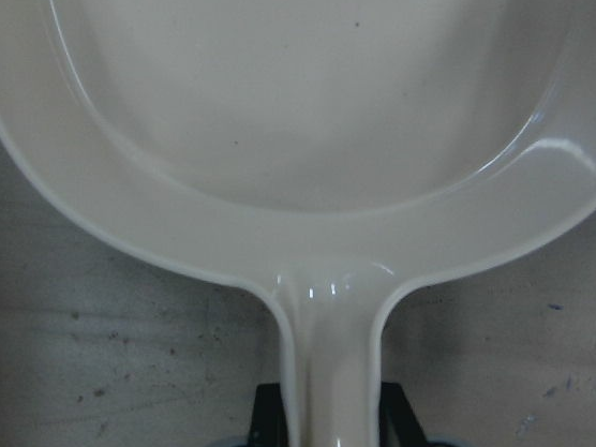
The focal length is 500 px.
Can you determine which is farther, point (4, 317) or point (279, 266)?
point (4, 317)

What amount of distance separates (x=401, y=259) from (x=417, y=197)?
63 millimetres

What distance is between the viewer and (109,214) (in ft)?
0.521

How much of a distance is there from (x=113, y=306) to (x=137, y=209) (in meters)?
0.081

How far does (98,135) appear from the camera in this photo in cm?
19.5

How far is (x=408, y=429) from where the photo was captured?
4.97 inches

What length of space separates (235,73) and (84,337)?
0.141 metres

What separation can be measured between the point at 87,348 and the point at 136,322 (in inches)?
1.10

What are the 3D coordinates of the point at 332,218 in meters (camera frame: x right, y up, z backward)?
(0.015, 0.002, -0.209)

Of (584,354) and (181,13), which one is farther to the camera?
(584,354)

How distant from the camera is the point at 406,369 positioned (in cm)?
24.1

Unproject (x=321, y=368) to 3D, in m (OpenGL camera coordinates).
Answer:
(0.007, -0.043, -0.146)

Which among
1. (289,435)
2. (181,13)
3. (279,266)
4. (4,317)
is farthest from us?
(4,317)

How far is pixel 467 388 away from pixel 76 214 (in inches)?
7.73

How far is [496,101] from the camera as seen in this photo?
0.211 meters

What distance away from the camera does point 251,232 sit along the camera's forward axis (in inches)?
7.25

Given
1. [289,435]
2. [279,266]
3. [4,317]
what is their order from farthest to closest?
[4,317], [279,266], [289,435]

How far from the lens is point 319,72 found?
0.208 metres

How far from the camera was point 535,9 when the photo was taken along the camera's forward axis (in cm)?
20.6

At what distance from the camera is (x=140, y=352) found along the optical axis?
0.775ft

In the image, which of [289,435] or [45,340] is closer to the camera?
[289,435]

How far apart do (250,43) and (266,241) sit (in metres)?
0.085

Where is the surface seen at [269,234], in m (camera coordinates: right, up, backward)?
(-0.011, -0.004, -0.184)
